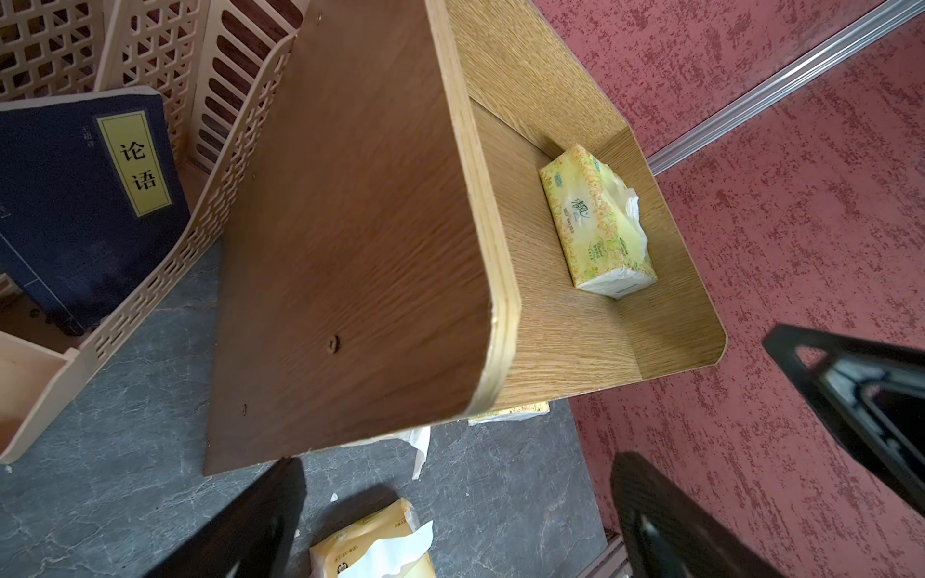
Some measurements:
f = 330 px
**Question:** State the lateral offset of the pale yellow-green tissue box located at column 592, row 201 with respect to the gripper tips. Measure in centimetres. No need to be exact. Count right as positive.
**Answer:** 12

**Question:** Is the tool tip left of the yellow label located at column 126, row 135? Write 1 for yes and 0 for no.
**Answer:** 0

**Question:** If I wanted my jaws lined up with the lattice file holder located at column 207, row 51, how far would I slide sideways in centimetres? No need to be exact. Use signs: + is right.
**Answer:** -24

**Question:** Across and up/down, how far is the dark blue book from where the TCP is pointing in centimetres? No need to be exact. Count right and up as positive.
**Answer:** (-30, 2)

**Question:** How much does the wrist need to advance for the fingertips to be even with the lattice file holder in centimetres? No need to be exact.
**Answer:** 31

**Question:** For alignment with the pale yellow-green tissue box located at column 592, row 201, how much vertical motion in the tool frame does the gripper need in centimetres? No need to be exact. Count up as positive.
**Answer:** 2

**Question:** In the end effector's frame, what's the up/down move from the current aim to the yellow label located at column 126, row 135 in centimetres? No need to be exact. Use signs: + is up.
**Answer:** 7

